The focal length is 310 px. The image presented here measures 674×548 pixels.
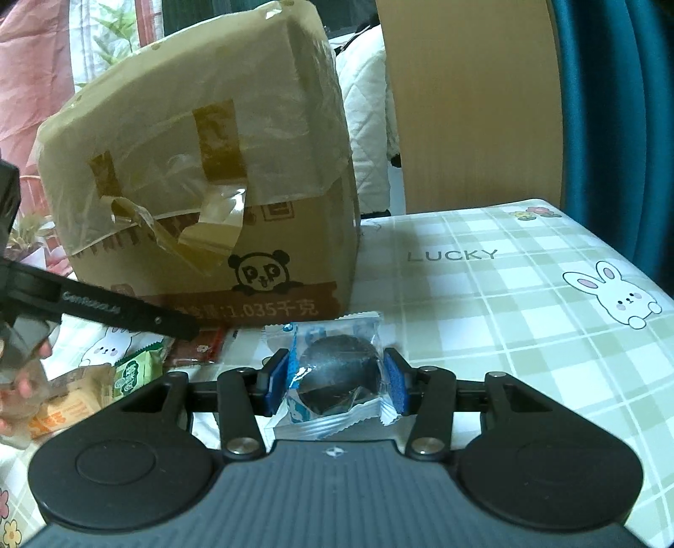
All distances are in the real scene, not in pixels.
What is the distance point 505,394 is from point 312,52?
20.2cm

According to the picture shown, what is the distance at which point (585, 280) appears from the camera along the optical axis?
0.685 ft

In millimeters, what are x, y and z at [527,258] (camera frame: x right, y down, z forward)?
(183, -19, 257)

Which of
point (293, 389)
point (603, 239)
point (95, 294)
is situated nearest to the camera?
point (293, 389)

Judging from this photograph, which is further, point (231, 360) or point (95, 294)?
point (231, 360)

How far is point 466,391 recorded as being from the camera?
8.4cm

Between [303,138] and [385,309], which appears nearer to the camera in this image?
[303,138]

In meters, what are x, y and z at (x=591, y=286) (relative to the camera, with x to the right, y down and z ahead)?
(0.216, 0.007, 0.199)

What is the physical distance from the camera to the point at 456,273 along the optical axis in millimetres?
261

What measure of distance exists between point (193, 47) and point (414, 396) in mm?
209

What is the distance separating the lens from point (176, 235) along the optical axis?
206 mm

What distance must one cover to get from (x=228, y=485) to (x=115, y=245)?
25.4 centimetres

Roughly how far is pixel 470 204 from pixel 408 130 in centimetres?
17.8

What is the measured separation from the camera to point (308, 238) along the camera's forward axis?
198mm

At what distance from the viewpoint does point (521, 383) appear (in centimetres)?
7.7

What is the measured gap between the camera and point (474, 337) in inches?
7.48

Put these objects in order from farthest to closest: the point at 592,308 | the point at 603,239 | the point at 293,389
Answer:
the point at 603,239 > the point at 592,308 > the point at 293,389

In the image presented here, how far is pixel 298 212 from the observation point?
189 mm

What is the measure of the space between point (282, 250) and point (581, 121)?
46.1 centimetres

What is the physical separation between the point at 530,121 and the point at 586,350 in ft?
1.329

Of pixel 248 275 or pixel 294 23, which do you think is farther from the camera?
pixel 248 275

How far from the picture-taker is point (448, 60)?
40.3 cm

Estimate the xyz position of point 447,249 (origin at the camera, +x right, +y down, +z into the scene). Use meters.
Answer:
(0.114, -0.030, 0.302)
